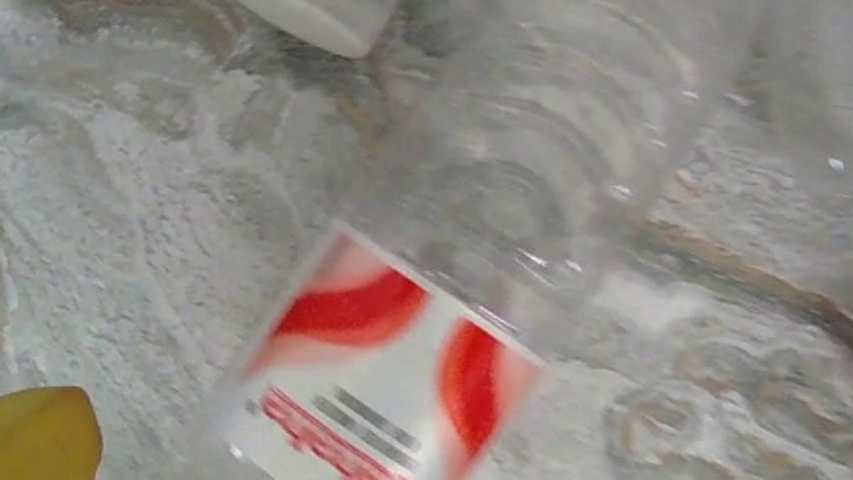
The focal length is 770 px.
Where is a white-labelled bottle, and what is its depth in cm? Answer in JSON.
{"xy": [336, 440], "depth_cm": 14.9}
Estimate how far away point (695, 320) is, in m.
0.22
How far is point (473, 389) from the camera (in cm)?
15.6
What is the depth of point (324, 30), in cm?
19.3
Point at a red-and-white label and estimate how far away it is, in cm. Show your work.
Pixel: (381, 387)
Opposite edges: (274, 325), (473, 466)
Span in pixels = √((473 - 274)² + (466 - 325)²) = 244 px
Real span ≈ 5.1 cm
Distance from the camera = focal length × real span / span in pixels = 770 × 5.1 / 244 = 16.1 cm
